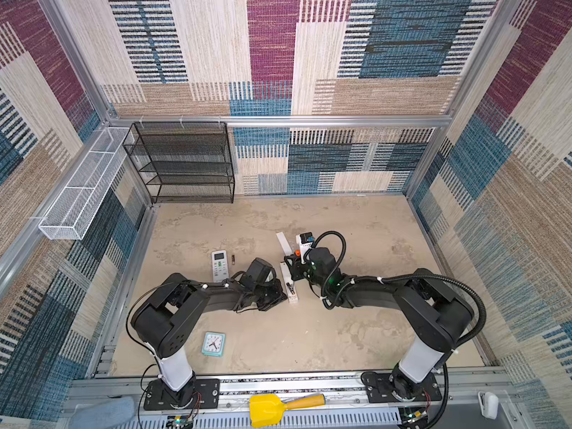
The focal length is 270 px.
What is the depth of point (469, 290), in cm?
45.2
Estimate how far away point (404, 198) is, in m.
1.257
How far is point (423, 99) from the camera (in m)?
0.948
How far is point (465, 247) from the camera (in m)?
0.937
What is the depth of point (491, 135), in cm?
81.5
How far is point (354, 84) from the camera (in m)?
0.906
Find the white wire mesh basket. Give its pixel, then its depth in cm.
(68, 218), 70.9 cm
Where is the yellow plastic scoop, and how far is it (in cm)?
(266, 410), 71.2 cm
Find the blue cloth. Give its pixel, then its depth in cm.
(104, 413), 68.5 cm
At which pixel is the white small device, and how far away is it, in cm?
(489, 403), 70.4 cm
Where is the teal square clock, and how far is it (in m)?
(213, 342), 0.815 m
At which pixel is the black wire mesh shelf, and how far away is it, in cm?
(178, 162), 112.9 cm
